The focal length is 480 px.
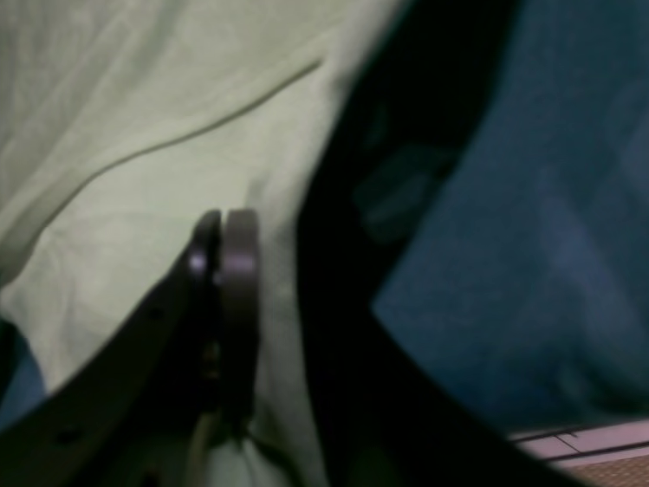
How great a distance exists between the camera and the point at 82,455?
0.158 feet

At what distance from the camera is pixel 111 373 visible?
6.4 centimetres

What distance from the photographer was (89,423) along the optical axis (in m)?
0.054

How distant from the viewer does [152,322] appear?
77 mm

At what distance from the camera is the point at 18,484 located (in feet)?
0.142
